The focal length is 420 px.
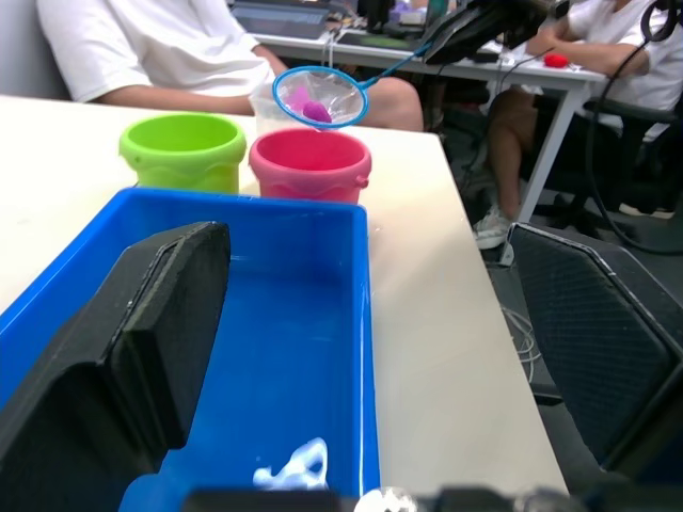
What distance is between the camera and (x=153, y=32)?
82.0 centimetres

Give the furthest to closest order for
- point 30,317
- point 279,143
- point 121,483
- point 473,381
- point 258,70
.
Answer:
point 258,70 > point 279,143 > point 473,381 > point 30,317 > point 121,483

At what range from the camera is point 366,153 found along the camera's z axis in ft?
1.244

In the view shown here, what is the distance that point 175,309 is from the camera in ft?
0.213

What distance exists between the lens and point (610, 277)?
6.6cm

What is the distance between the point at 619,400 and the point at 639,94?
1.452 metres

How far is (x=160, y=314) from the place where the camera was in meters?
0.060

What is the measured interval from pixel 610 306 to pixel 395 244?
363 mm

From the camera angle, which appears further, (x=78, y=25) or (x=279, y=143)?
(x=78, y=25)

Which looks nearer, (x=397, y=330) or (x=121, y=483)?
(x=121, y=483)

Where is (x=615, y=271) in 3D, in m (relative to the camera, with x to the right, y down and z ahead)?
(0.045, 0.003, 0.067)

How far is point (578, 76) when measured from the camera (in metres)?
1.143

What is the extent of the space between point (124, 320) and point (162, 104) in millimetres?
861

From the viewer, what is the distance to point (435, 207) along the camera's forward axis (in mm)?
493

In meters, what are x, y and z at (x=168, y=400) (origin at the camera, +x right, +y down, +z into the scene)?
(-0.027, 0.023, 0.064)

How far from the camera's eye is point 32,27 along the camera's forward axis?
0.780m

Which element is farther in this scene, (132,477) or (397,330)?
(397,330)

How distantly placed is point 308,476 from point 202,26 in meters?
1.002

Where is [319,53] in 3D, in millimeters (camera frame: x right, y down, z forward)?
(-55, -554, 1151)

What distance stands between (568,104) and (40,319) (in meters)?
1.371

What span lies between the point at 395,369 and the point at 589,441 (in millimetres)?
232

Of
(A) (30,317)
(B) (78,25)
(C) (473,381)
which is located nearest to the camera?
(A) (30,317)

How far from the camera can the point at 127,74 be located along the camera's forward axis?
77.5cm
